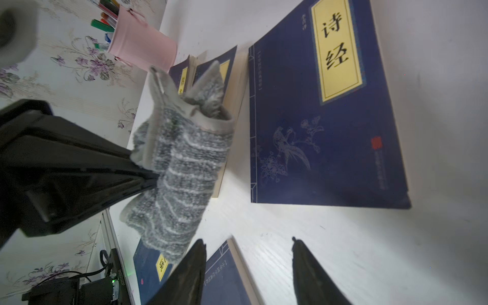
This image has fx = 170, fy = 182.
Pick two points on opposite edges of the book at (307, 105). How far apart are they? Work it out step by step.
Physical span ≈ 13.1 cm
Opposite edges: (249, 107), (391, 103)
Span in the image = √((391 − 249)² + (107 − 103)²) = 142 px
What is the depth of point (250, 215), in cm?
19.3
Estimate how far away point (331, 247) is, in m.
0.137
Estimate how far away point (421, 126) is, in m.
0.113
